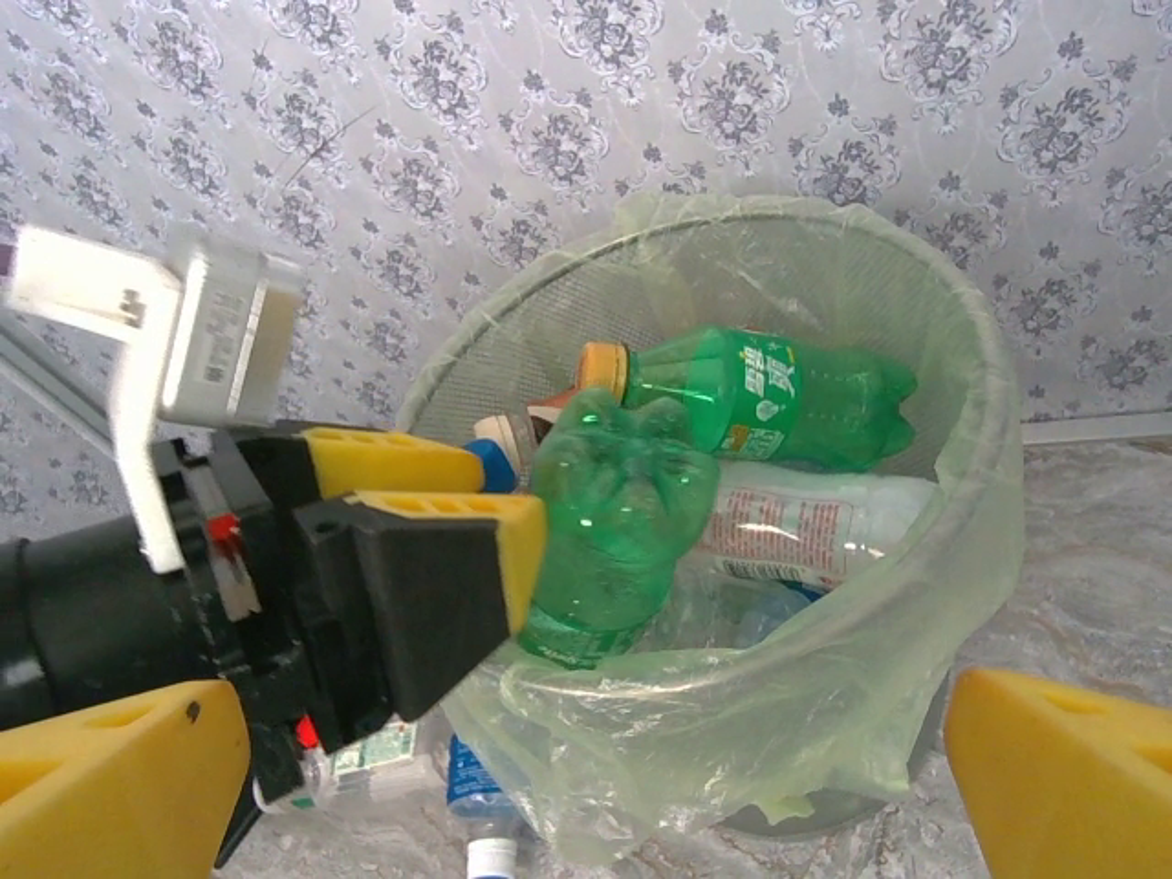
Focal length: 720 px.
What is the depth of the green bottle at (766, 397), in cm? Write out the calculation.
Real size ~ 15.5 cm
Opposite edges: (580, 371), (904, 417)
Size in the image = sqrt((904 - 580)**2 + (417 - 371)**2) = 327 px
Depth = focal length * real size / size in the image = 720 * 15.5 / 327 = 34.1 cm
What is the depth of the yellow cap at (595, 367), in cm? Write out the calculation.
Real size ~ 2.1 cm
Opposite edges: (579, 365), (626, 373)
Size in the image = sqrt((626 - 579)**2 + (373 - 365)**2) = 48 px
Depth = focal length * real size / size in the image = 720 * 2.1 / 48 = 31.5 cm
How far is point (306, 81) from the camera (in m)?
0.475
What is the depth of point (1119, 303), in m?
0.476
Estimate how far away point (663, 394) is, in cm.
31.8
